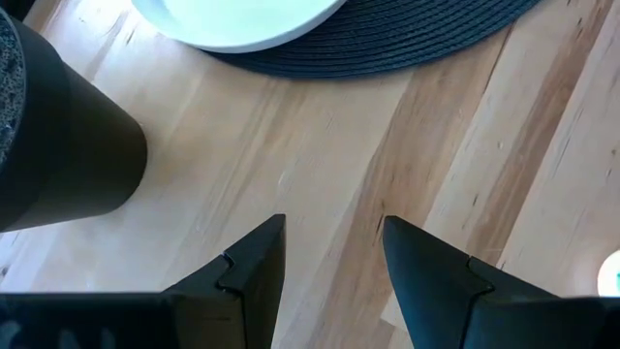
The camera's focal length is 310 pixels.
[request] Where is the white plate @ (223, 25) left-right relative to the gripper fingers, and how far, in cm?
[reply] Left 7.4 centimetres
[request] For pointing straight at the white plate @ (223, 25), is the needed shift up or down in the camera frame?
[reply] Up
[request] How much reach is still needed along the approach axis to get level with the white plate @ (223, 25), in cm?
[reply] 14.8 centimetres
